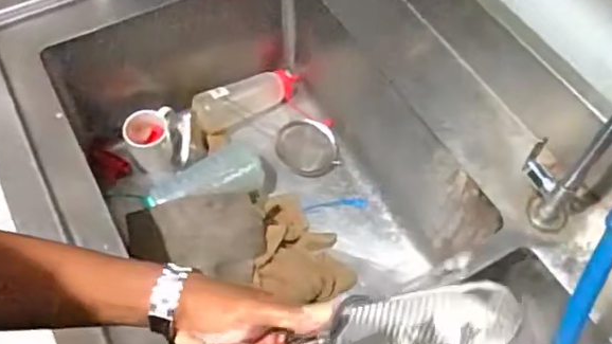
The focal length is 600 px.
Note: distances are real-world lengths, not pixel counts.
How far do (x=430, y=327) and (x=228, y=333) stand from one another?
0.155 meters

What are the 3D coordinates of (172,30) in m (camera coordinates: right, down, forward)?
(-0.262, -0.278, 1.165)

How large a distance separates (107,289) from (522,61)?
2.034 feet

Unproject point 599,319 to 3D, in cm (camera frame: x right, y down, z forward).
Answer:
(35.6, 17.8, 73.1)

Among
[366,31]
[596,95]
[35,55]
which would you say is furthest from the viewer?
[366,31]

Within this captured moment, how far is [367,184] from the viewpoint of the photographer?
1104 millimetres

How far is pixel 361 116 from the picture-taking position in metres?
1.179

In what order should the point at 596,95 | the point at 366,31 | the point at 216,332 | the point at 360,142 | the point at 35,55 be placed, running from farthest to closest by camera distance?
1. the point at 360,142
2. the point at 366,31
3. the point at 35,55
4. the point at 596,95
5. the point at 216,332

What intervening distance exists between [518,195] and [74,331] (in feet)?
1.836

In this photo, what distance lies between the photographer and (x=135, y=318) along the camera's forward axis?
1.624ft

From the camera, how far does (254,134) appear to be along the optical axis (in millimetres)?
1138

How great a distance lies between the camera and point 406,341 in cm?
43.9

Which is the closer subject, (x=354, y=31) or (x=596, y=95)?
(x=596, y=95)

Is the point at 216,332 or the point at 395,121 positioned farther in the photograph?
the point at 395,121

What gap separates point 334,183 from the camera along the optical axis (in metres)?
1.117

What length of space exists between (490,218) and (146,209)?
54.4 cm

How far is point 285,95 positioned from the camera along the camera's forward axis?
123.1 centimetres

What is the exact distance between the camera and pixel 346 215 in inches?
43.01

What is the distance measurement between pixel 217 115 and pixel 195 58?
0.472ft

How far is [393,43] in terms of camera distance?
41.84 inches

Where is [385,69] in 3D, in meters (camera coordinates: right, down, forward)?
(0.148, -0.190, 1.099)

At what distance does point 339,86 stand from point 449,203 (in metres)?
0.382

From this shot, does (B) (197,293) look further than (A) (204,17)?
No
